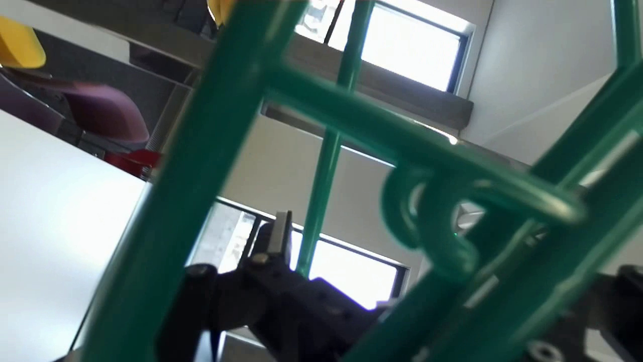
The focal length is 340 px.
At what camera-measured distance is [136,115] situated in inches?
49.56

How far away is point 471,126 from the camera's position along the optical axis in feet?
11.80

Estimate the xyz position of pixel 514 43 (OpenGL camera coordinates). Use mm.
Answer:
(1879, 1295, -3260)

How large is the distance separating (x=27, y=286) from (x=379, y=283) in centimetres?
305.8

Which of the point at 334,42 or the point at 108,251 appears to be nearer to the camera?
the point at 108,251

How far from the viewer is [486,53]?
3863mm

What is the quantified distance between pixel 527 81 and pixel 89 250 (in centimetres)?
319.1

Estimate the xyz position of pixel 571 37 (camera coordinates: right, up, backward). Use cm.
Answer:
(182.0, 101.8, -245.6)

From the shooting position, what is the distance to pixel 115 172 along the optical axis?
1.27 metres

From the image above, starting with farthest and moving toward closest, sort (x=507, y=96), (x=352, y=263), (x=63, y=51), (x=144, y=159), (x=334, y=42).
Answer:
(x=334, y=42), (x=352, y=263), (x=507, y=96), (x=63, y=51), (x=144, y=159)

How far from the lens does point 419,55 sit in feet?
13.48

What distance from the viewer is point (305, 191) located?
352.2cm

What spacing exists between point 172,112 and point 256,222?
1.47 m

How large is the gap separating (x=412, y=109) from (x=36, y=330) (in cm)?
350.8

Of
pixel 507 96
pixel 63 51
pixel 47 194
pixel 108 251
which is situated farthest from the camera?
pixel 507 96

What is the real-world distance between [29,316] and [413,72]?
4019 millimetres

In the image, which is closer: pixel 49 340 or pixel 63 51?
pixel 49 340

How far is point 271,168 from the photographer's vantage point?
354.4 cm

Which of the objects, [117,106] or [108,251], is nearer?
[117,106]

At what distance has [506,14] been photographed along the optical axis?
367.4 centimetres

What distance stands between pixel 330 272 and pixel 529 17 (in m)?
3.07

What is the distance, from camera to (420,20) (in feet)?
13.65

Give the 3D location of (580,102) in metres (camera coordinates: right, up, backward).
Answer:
(1.141, 0.338, -1.484)
